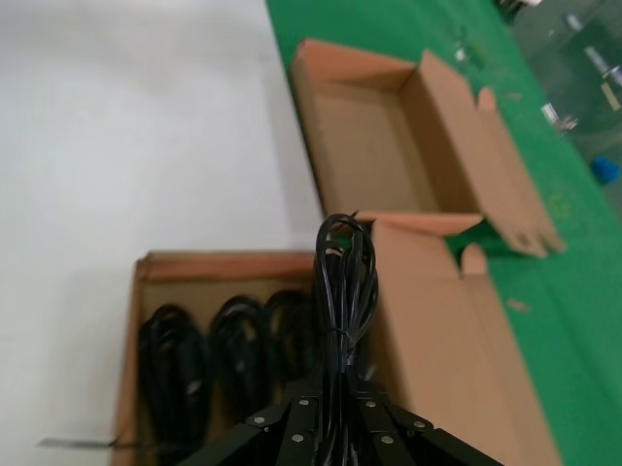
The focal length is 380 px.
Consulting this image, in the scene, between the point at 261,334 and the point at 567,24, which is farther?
the point at 567,24

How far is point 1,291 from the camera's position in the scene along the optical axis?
25.6 centimetres

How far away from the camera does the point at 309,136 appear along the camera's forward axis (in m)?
0.432

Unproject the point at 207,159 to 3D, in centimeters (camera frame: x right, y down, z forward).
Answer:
(-10.4, -7.5, 37.6)

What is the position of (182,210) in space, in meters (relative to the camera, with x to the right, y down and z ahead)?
(-0.117, -0.023, 0.340)

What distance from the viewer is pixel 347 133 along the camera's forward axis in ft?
1.592

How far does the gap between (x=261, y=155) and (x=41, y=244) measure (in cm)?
21.5

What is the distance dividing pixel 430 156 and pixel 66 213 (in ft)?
1.387

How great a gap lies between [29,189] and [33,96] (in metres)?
0.095

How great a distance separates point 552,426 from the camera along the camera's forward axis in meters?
0.413

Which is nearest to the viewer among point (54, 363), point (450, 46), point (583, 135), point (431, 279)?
point (54, 363)

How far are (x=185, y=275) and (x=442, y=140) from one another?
1.215 feet

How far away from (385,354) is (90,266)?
0.241 m

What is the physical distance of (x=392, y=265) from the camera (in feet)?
1.170

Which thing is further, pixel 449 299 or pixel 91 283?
pixel 449 299

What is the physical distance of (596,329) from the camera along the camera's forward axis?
516mm

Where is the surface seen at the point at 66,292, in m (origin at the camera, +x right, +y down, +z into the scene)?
(-0.178, 0.041, 0.273)

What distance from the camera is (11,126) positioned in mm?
308

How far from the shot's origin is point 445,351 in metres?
0.360

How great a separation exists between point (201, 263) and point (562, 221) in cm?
57.6

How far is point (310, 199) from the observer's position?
408 mm

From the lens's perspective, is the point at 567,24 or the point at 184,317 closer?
the point at 184,317

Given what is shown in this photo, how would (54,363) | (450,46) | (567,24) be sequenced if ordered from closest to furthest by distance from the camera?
(54,363), (450,46), (567,24)
